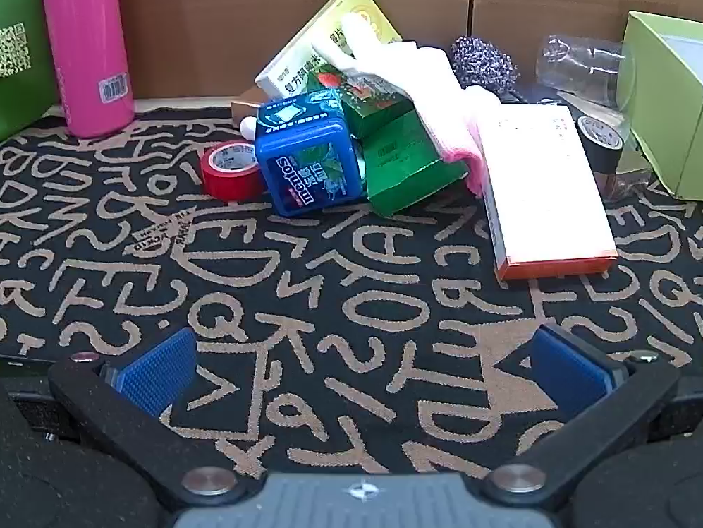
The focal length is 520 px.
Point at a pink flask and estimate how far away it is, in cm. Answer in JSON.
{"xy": [84, 19], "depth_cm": 35.1}
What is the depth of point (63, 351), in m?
0.217
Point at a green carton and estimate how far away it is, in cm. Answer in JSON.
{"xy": [405, 174], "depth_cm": 30.0}
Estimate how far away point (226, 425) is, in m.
0.195
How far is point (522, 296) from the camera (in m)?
0.260
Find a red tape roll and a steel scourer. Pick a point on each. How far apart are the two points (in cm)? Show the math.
Red tape roll: at (230, 171), depth ~ 31.9 cm
Steel scourer: at (484, 61), depth ~ 38.7 cm
Offset in the image plane ~ 19.8 cm
Depth offset = 38.7 - 31.9 = 6.8 cm
Total distance = sqrt(offset in the image plane**2 + depth offset**2) = sqrt(19.8**2 + 6.8**2) = 20.9 cm
